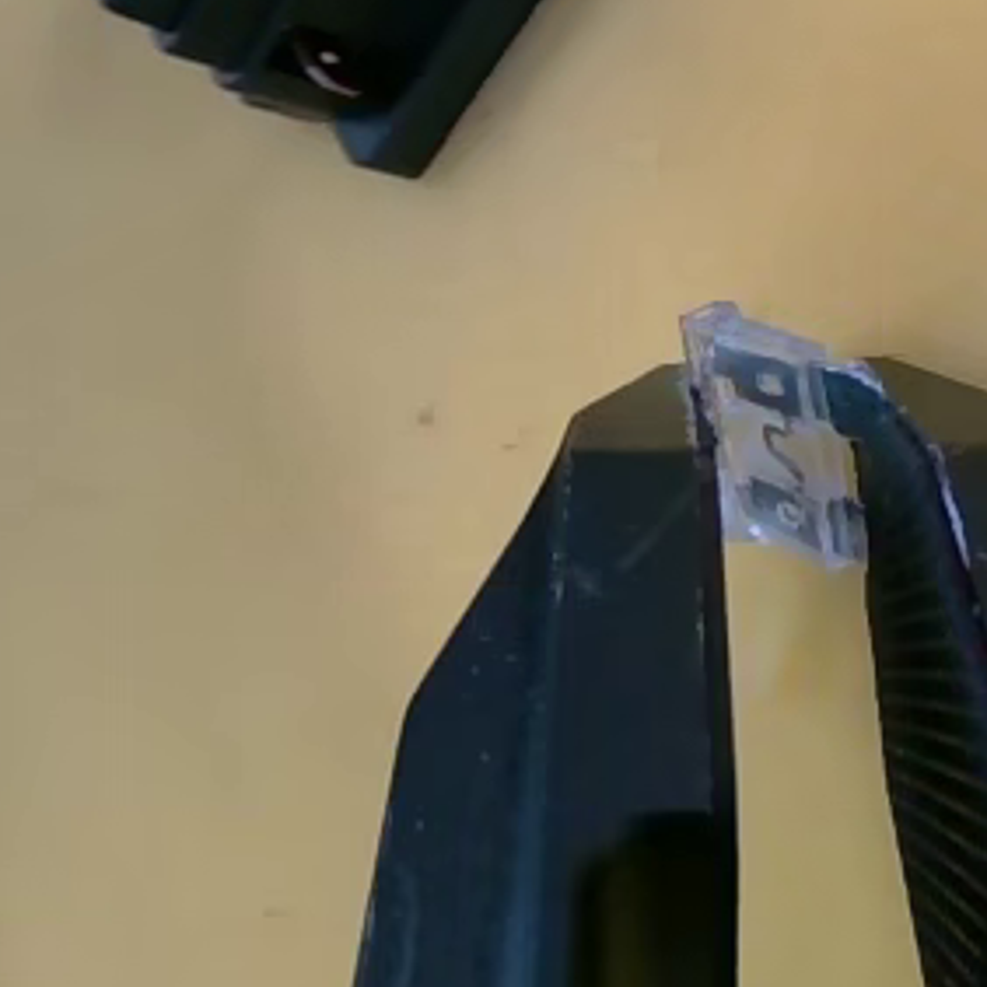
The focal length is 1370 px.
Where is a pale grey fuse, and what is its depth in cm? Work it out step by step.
Pixel: (785, 453)
Edges: (758, 324), (788, 546)
Span in pixels = sqrt((788 - 758)^2 + (546 - 324)^2) = 224 px
Real span: about 1.7 cm
Depth = focal length * real span / span in pixels = 1370 * 1.7 / 224 = 10.4 cm
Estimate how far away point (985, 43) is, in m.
0.101
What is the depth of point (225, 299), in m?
0.167
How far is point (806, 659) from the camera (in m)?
0.100
